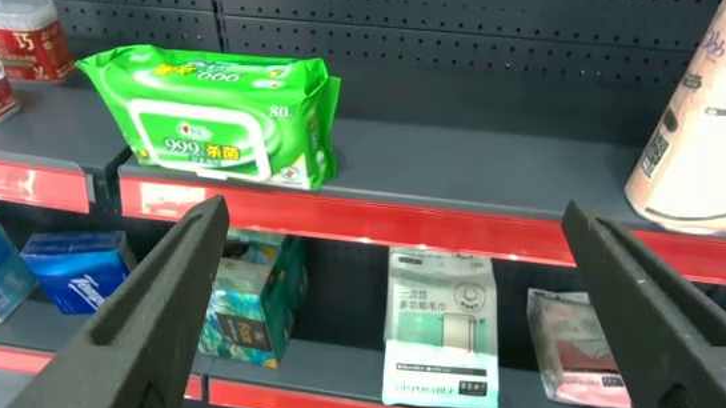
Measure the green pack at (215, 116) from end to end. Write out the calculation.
True span: about 17.1 cm
Edge pixels: (110, 108), (330, 125)
Span in pixels = sqrt((330 - 110)^2 + (125 - 108)^2) = 221 px
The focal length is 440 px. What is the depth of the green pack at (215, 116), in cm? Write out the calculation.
Depth = focal length * true span / span in pixels = 440 * 17.1 / 221 = 34.0 cm
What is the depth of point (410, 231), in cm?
37.6
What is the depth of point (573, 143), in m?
0.47
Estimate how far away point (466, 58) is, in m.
0.56
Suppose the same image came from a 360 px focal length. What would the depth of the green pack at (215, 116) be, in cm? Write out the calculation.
Depth = focal length * true span / span in pixels = 360 * 17.1 / 221 = 27.9 cm
